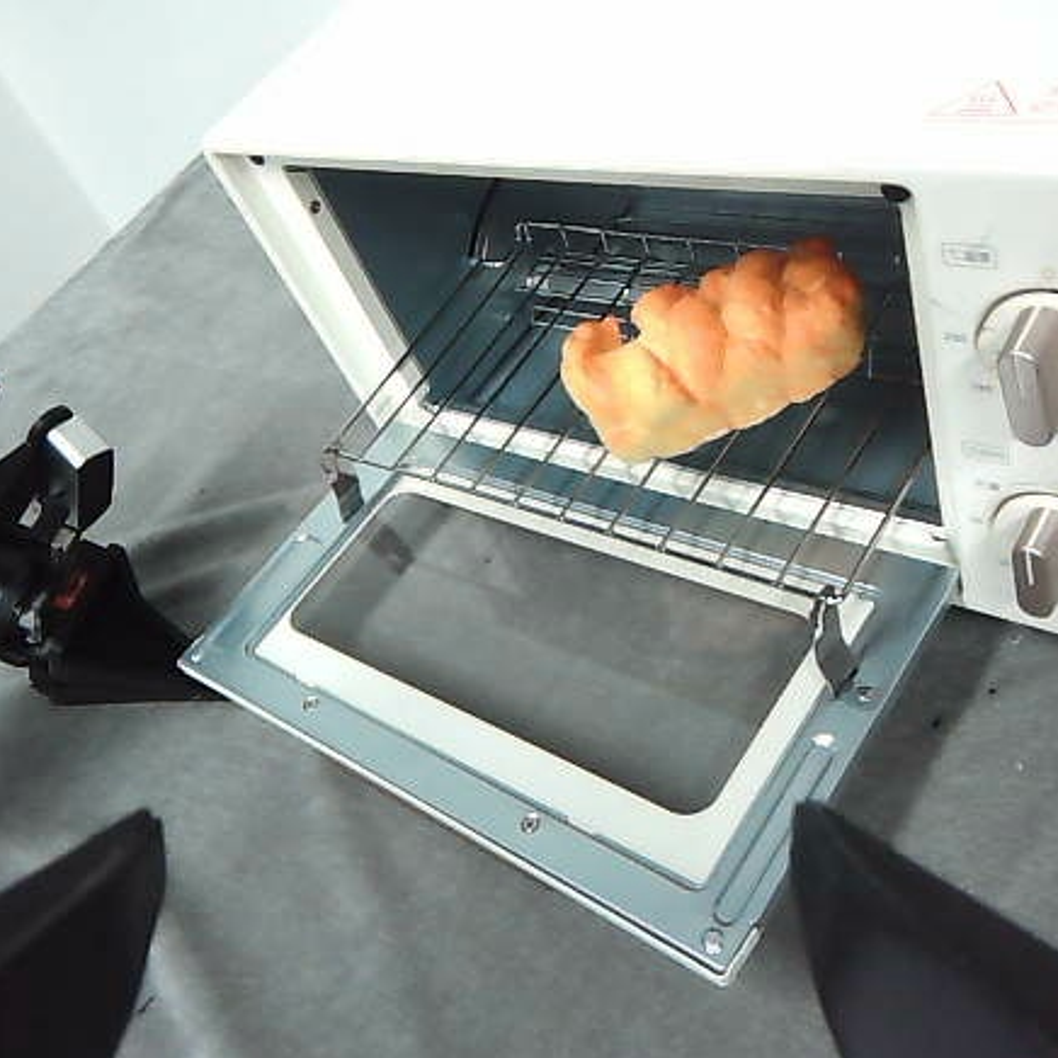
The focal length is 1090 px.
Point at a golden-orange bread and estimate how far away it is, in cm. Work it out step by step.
Position in the image: (734, 350)
Opposite edges: (580, 405), (860, 293)
Apparent size = √((860 − 580)² + (405 − 293)²) = 302 px
Real size ≈ 10.1 cm
Distance = focal length × real size ÷ apparent size = 1090 × 10.1 ÷ 302 = 36.5 cm
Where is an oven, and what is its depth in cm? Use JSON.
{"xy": [593, 656], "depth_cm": 46.4}
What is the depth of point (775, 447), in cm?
41.3
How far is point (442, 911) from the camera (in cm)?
41.5
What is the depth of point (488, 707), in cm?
46.8
